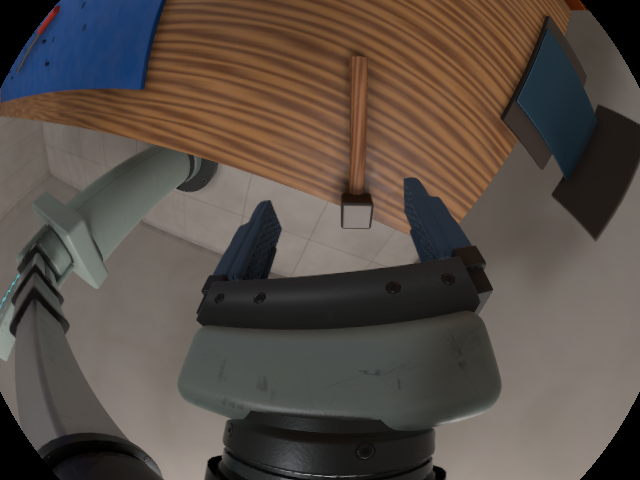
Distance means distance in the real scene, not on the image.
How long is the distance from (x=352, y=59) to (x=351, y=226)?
0.224m

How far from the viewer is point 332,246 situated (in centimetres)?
137.6

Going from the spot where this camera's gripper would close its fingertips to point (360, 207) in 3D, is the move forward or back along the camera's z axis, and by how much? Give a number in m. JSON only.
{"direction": "forward", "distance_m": 0.130}

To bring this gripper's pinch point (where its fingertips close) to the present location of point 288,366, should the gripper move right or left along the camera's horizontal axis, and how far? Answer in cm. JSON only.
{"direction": "left", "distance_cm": 2.1}

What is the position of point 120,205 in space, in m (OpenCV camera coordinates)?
(-0.702, -0.121, 0.511)

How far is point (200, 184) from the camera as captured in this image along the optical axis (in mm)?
1086

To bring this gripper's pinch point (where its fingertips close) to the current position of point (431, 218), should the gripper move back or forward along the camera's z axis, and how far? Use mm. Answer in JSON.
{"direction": "back", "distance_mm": 56}

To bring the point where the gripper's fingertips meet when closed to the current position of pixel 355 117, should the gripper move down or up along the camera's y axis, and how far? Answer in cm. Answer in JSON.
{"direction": "up", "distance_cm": 12.3}

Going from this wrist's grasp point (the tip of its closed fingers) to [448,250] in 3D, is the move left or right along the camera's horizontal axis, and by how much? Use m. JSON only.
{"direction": "right", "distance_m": 0.040}

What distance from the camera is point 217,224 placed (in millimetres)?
1330

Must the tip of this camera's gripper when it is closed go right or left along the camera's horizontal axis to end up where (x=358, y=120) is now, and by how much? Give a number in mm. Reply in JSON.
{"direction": "right", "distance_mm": 34}

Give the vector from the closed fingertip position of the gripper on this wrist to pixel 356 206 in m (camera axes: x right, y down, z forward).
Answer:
(0.036, -0.019, 0.129)

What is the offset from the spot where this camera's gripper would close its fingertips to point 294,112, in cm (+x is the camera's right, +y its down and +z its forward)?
(-4.7, -14.2, 9.4)

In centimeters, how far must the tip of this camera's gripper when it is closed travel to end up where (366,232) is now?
116.4

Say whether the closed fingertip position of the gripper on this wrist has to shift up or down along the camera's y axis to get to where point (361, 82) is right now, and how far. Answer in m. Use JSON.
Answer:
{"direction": "up", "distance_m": 0.157}

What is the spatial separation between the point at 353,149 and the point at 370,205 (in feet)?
0.255

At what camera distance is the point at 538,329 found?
43.6 centimetres

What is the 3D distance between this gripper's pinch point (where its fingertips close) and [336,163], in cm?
16.2

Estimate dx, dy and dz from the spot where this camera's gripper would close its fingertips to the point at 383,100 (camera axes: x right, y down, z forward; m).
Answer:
(0.068, -0.153, 0.074)
